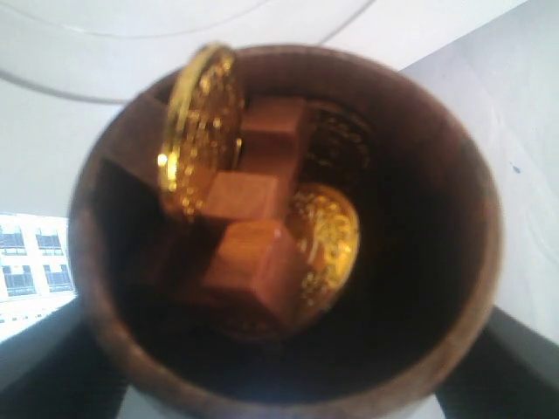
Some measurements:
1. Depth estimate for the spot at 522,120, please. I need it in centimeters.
50.9
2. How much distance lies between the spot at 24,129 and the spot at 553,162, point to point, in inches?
21.0
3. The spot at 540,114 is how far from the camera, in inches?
19.9
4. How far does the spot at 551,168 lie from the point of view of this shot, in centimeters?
49.2
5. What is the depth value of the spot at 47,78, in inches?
11.9
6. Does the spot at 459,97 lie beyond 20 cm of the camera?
yes
